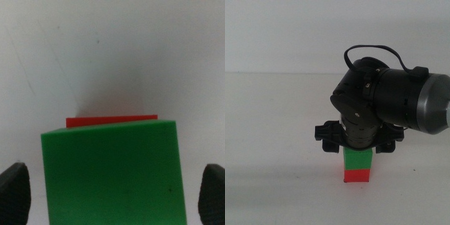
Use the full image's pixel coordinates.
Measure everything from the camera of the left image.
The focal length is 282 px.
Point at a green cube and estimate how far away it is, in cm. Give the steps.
Location: (113, 172)
Edge pixels: (44, 174), (180, 169)
Apparent size = sqrt((180 - 44)^2 + (174 - 169)^2) = 136 px
Actual size ≈ 5.4 cm
Distance from the camera = focal length * actual size / apparent size = 282 * 5.4 / 136 = 11.2 cm
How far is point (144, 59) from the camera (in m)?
0.200
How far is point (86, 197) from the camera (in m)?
0.112
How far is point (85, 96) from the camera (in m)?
0.200
